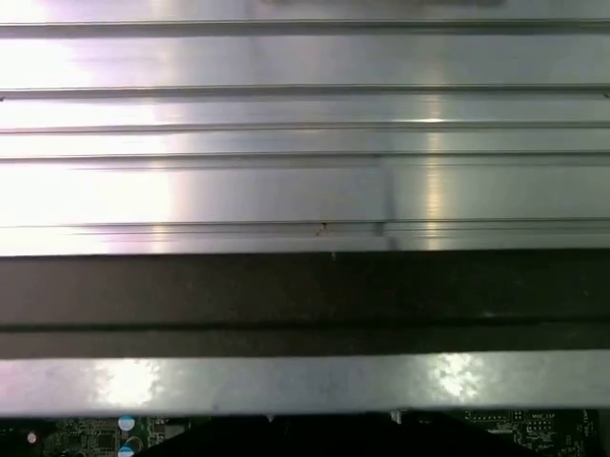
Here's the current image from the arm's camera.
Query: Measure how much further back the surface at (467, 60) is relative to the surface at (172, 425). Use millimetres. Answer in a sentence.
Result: The depth of the surface at (467, 60) exceeds that of the surface at (172, 425) by 35 mm.
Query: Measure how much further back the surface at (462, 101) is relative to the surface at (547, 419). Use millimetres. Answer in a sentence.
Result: The depth of the surface at (462, 101) exceeds that of the surface at (547, 419) by 30 mm.
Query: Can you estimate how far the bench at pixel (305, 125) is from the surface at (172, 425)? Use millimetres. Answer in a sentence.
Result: The distance from the surface at (172, 425) to the bench at pixel (305, 125) is 174 mm.
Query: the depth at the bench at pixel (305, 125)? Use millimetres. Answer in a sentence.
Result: The bench at pixel (305, 125) has a depth from the camera of 217 mm.
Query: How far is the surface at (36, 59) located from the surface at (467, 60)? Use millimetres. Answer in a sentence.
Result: The surface at (36, 59) and the surface at (467, 60) are 253 mm apart.
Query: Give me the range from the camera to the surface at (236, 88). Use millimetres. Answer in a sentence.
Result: The camera sees the surface at (236, 88) at a depth of 218 mm.
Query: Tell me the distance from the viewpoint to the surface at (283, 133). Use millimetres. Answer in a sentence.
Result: Along the camera's viewing axis, the surface at (283, 133) is 217 mm out.
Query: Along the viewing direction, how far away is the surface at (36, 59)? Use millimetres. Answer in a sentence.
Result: From the lens, the surface at (36, 59) is about 218 mm away.
